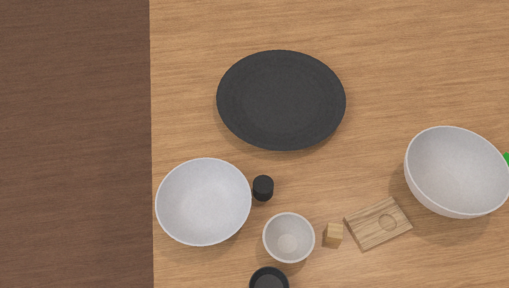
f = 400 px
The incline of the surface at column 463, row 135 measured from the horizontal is 81 degrees.
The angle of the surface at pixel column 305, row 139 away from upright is 65 degrees.
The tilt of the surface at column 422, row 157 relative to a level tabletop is 48 degrees.
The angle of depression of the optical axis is 57 degrees.
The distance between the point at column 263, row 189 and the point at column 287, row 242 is 9.6 cm.
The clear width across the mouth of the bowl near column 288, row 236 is 7.5 cm.
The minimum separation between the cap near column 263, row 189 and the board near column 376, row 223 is 12.6 cm.
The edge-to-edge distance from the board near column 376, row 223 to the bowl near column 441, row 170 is 3.1 cm.
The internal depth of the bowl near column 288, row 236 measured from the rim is 3.3 cm.
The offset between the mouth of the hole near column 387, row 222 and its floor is 0.6 cm.
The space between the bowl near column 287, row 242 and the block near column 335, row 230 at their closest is 2.3 cm.
